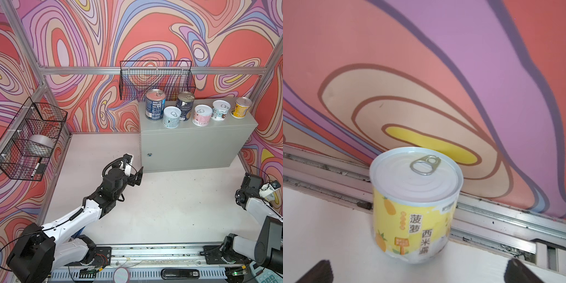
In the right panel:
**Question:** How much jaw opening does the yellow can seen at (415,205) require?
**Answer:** 6.3 centimetres

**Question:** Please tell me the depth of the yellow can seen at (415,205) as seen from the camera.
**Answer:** 12.9 centimetres

